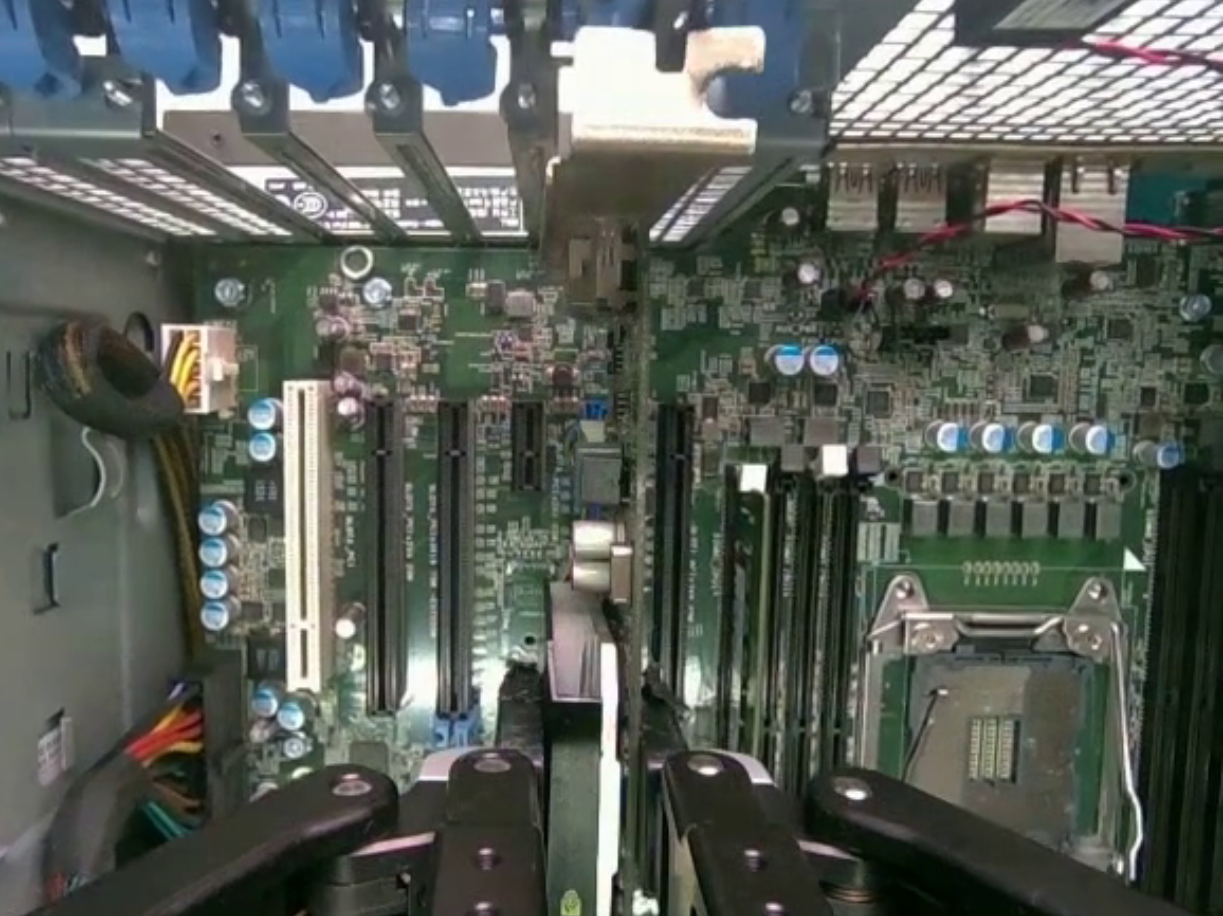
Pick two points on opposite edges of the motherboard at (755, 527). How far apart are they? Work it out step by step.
True size ~ 27.4 cm
Edges: (202, 487), (1154, 556)
Size in pixels = sqrt((1154 - 202)**2 + (556 - 487)**2) = 954 px
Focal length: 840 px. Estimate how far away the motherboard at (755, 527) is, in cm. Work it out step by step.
Depth = focal length * true size / size in pixels = 840 * 27.4 / 954 = 24.1 cm
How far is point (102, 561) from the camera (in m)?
0.203
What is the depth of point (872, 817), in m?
0.094
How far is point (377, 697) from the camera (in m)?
0.240
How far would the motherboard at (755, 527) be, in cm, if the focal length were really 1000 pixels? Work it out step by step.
Depth = focal length * true size / size in pixels = 1000 * 27.4 / 954 = 28.7 cm
